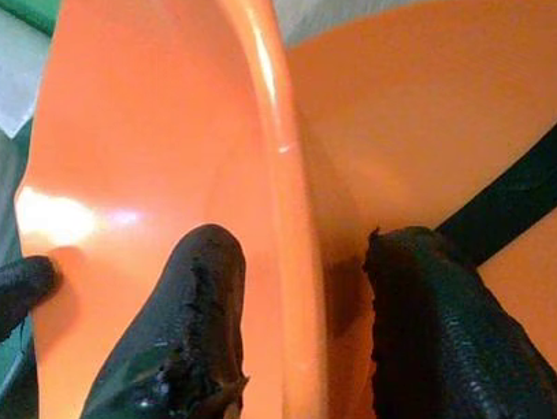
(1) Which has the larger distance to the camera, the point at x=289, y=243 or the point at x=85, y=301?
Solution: The point at x=85, y=301.
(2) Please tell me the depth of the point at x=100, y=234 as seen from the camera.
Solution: 222 mm.
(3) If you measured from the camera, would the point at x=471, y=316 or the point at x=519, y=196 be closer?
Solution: The point at x=471, y=316.
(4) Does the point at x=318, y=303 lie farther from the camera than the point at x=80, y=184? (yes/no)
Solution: No.
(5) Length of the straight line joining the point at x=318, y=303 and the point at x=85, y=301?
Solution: 183 mm.
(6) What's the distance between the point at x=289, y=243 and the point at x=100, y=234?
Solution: 172 mm.
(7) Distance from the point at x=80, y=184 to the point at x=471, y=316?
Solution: 186 mm.
